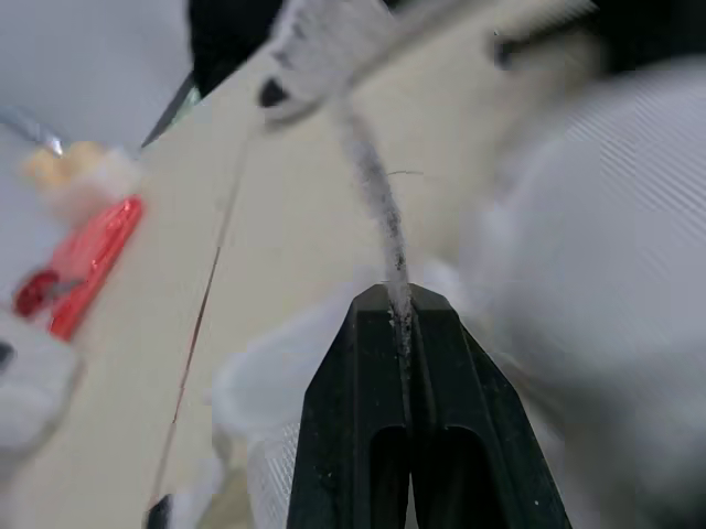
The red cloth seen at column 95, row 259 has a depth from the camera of 461 mm.
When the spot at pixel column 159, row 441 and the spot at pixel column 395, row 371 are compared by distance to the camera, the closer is the spot at pixel column 395, row 371.
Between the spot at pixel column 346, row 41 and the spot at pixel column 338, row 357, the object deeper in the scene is the spot at pixel column 346, row 41.
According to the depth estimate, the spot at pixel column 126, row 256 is 465 mm from the camera.
